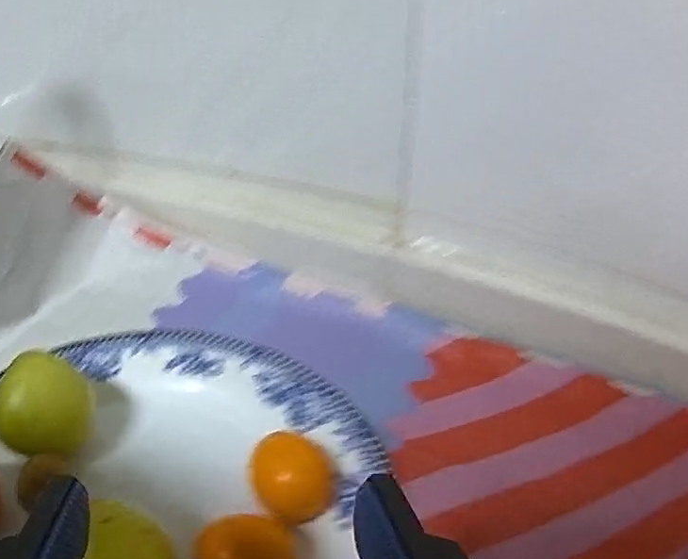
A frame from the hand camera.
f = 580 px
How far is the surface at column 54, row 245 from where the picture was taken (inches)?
around 13.1 inches
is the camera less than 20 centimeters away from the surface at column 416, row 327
no
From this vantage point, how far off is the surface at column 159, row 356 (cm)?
around 28.1 centimeters
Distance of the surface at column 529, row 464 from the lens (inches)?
around 10.0 inches
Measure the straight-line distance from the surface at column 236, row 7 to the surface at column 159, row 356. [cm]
around 19.1 centimeters
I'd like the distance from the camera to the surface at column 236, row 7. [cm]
around 28.6 centimeters
